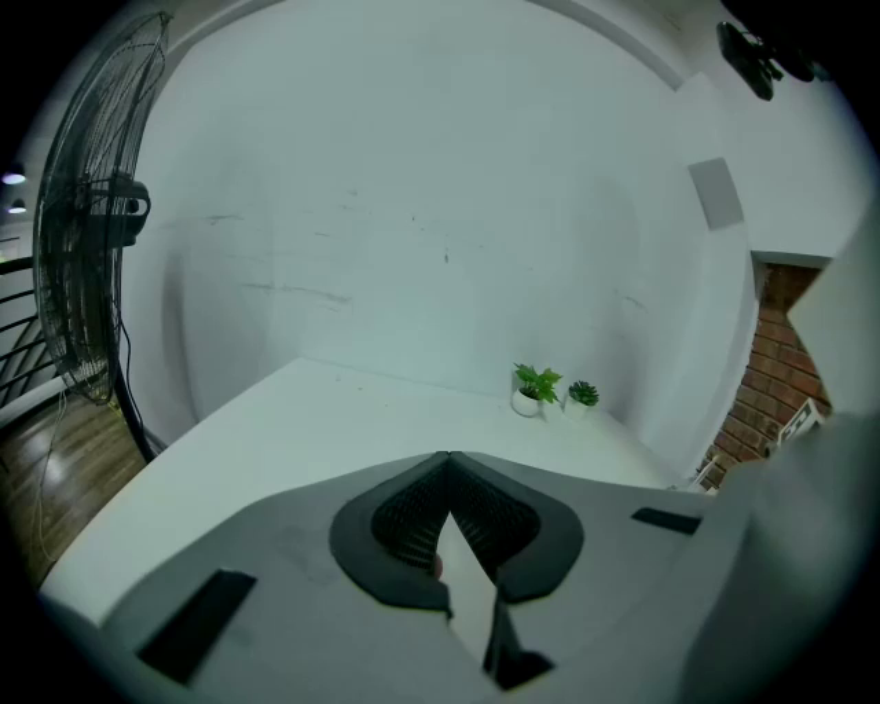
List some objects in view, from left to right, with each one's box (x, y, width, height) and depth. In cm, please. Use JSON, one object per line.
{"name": "green potted plant", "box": [512, 364, 50, 53], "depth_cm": 36.2}
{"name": "green potted plant", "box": [564, 381, 36, 38], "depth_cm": 37.8}

